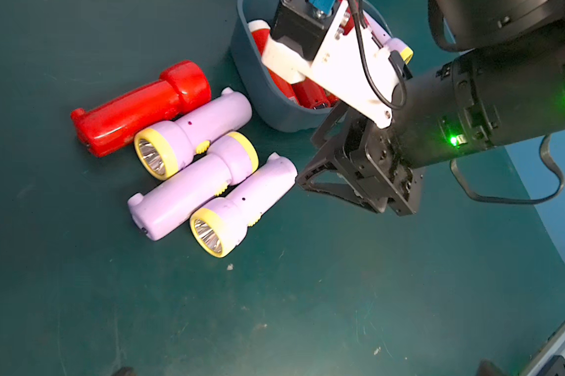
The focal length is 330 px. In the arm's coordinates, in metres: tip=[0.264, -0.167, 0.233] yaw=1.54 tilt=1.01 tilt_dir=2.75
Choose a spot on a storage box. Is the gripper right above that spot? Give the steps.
Storage box: at (267, 101)
Going straight down, the gripper lands at: (172, 347)
Offset right in the picture ≈ 0.057 m
Offset up in the picture ≈ 0.229 m
Picture right, in the arm's axes = (cos(yaw), sin(yaw)) = (cos(1.54), sin(1.54)) = (0.031, 1.000)
Picture up, in the arm's axes = (-sin(yaw), cos(yaw)) = (-1.000, 0.031)
Move = offset right · picture right + offset up · picture up = 0.057 · (0.031, 1.000) + 0.229 · (-1.000, 0.031) = (-0.227, 0.064) m
Goal = tip + move = (0.264, -0.167) + (-0.227, 0.064) = (0.037, -0.103) m
Distance to move = √((-0.227)² + 0.064²) = 0.236 m
Lined up (within 0.02 m)? 0.236 ≥ 0.02, so no
